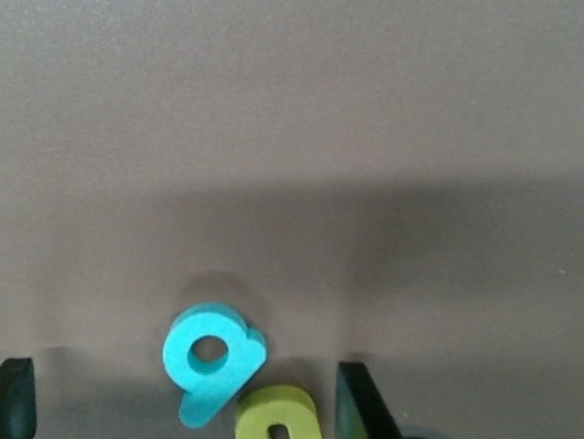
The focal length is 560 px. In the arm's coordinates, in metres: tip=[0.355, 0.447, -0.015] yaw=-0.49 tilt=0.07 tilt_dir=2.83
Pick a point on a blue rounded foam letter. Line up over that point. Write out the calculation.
Blue rounded foam letter: at (212, 383)
Spot straight below the gripper: (190, 378)
Offset right in the picture ≈ 0.007 m
Offset up in the picture ≈ 0.004 m
Picture right, in the arm's axes = (cos(yaw), sin(yaw)) = (cos(-0.49), sin(-0.49)) = (0.882, -0.471)
Picture up, in the arm's axes = (-sin(yaw), cos(yaw)) = (0.471, 0.882)
Move = offset right * picture right + offset up * picture up = 0.007 * (0.882, -0.471) + 0.004 * (0.471, 0.882) = (0.008, 0.000) m
Target = tip + move = (0.355, 0.447) + (0.008, 0.000) = (0.363, 0.447) m
Length of the move = sqrt(0.008^2 + 0.000^2) = 0.008 m
Lined up before moving (within 0.02 m)? 0.008 < 0.02, so yes
